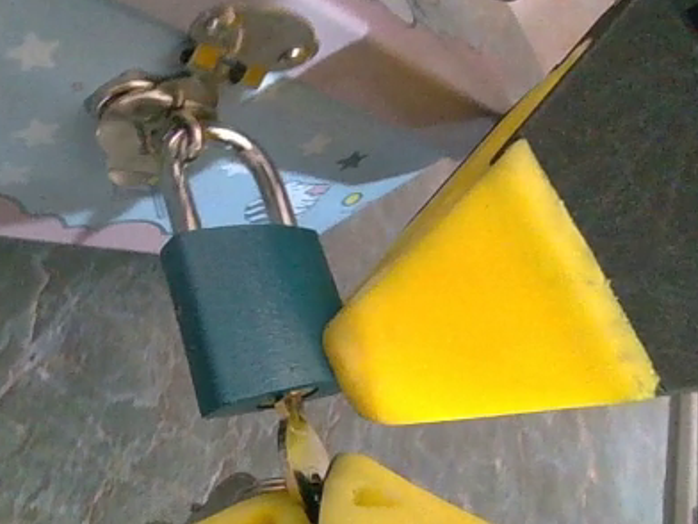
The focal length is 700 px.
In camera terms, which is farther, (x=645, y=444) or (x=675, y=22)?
(x=645, y=444)

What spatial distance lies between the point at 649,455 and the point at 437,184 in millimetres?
245

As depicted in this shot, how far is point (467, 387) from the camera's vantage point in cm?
8.7

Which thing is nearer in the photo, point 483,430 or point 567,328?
point 567,328

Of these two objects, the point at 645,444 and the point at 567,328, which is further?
the point at 645,444

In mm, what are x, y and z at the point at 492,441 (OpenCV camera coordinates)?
(57, 72, 288)

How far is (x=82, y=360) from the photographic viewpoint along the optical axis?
5.80 inches

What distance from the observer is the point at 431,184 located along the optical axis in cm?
33.1

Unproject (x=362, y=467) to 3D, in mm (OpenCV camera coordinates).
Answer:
(2, 25, 86)

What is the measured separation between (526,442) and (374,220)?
123 mm

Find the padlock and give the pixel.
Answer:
(250, 318)

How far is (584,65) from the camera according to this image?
0.289 feet

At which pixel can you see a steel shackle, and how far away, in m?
[267, 180], 0.102 m

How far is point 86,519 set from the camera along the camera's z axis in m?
0.136

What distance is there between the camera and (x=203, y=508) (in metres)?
0.160

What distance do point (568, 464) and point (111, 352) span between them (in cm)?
25.7

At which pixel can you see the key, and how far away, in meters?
(298,439), 0.088 meters

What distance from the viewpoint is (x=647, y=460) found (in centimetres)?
44.6

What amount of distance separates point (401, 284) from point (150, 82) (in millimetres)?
45

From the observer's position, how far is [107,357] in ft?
0.501
